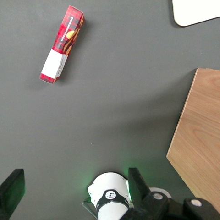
real length of the red cookie box seen at (x=62, y=44)	0.208 m
dist the tray seen at (x=197, y=11) to the red cookie box seen at (x=62, y=44)	0.424 m
sensor-to-tray seen at (x=197, y=11) distance	0.537 m
